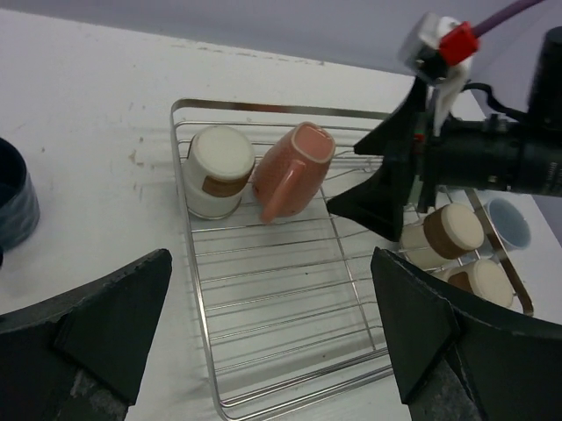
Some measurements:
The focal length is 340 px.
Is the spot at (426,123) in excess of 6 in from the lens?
yes
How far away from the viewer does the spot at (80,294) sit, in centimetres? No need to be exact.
approximately 9 cm
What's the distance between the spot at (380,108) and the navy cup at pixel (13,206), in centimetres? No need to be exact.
approximately 61 cm
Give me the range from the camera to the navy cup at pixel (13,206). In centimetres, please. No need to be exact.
approximately 28 cm
